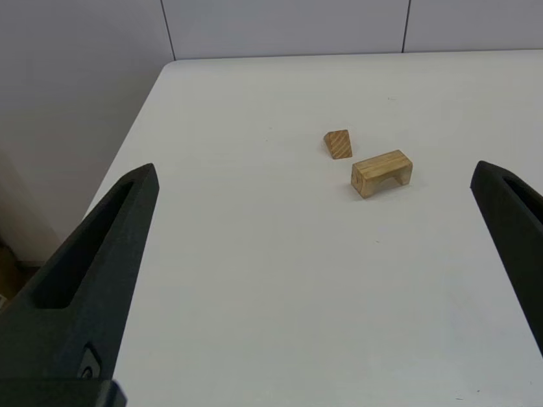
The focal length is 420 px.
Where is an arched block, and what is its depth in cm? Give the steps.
Position in the image: (381, 172)
Edge pixels: (351, 183), (411, 163)
Apparent size = √((411 − 351)² + (183 − 163)²) = 63 px
Physical size ≈ 6.9 cm
Depth = focal length × physical size / apparent size = 420 × 6.9 / 63 = 46.0 cm
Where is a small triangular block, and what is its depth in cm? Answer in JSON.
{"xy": [338, 144], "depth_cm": 51.2}
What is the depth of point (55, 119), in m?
0.854
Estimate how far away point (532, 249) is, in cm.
9.5
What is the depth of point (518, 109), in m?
0.580
